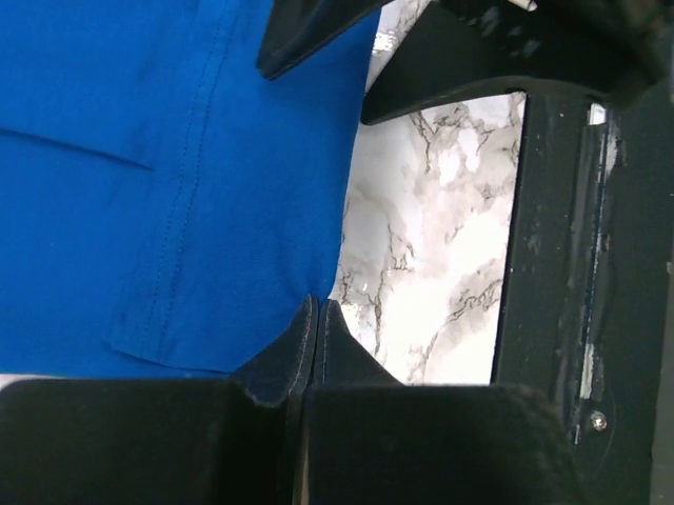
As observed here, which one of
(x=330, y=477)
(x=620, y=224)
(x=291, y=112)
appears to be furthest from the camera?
(x=620, y=224)

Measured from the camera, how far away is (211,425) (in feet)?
0.118

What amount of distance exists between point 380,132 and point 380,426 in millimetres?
231

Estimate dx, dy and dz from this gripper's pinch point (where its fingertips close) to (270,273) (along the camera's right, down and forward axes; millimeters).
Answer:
(-25, -12, 37)

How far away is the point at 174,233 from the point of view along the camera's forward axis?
196 millimetres

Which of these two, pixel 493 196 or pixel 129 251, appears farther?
pixel 493 196

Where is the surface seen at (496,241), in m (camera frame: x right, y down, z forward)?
(0.099, -0.010, 0.259)

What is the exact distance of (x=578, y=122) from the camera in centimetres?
27.6

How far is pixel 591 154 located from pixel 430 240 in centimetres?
13.3

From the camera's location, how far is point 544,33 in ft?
0.485

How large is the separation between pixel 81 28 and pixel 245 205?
0.124 metres

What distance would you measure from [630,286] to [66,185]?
1.128 ft

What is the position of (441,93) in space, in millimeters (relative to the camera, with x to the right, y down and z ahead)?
(44, -72, 178)

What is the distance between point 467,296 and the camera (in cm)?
25.3

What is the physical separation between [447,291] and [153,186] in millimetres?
173

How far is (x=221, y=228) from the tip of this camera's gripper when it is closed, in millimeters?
71

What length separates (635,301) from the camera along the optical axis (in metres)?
0.278

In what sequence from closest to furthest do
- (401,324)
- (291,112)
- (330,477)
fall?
(330,477) < (291,112) < (401,324)

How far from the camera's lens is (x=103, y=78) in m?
0.203

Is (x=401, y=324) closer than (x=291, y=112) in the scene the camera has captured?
No

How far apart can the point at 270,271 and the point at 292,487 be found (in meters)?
0.123

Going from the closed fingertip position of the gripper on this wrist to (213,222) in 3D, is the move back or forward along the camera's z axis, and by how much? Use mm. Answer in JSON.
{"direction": "forward", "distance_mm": 43}

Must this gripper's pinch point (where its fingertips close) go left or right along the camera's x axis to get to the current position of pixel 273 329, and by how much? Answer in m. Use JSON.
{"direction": "left", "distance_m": 0.023}

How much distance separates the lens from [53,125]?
0.195 meters

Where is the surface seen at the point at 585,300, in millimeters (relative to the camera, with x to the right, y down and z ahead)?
(162, 28, 271)

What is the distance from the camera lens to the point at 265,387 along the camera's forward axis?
7.3 centimetres

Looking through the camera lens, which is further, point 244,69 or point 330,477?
point 244,69
